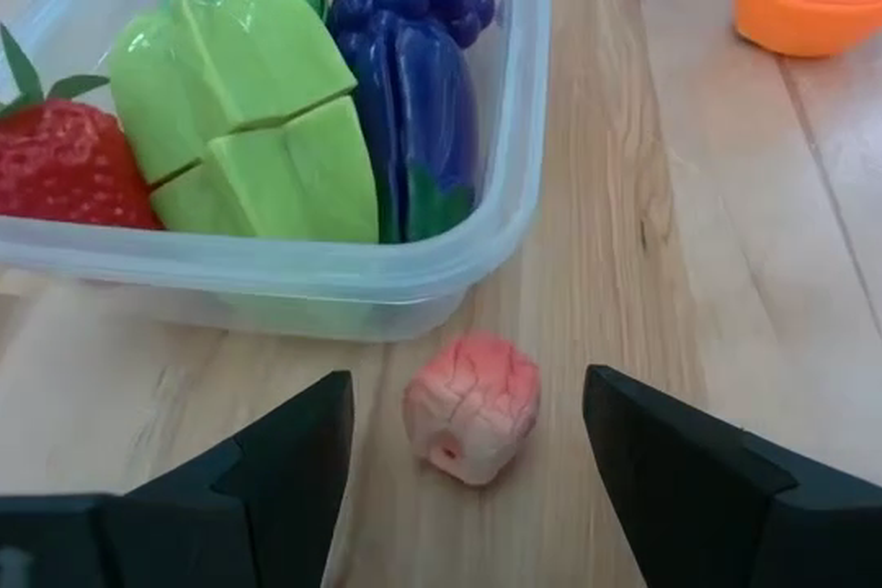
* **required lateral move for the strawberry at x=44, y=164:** Left.
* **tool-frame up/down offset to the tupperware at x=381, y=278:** Up: 3.1 centimetres.
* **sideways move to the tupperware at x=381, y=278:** Left: 1.6 centimetres.
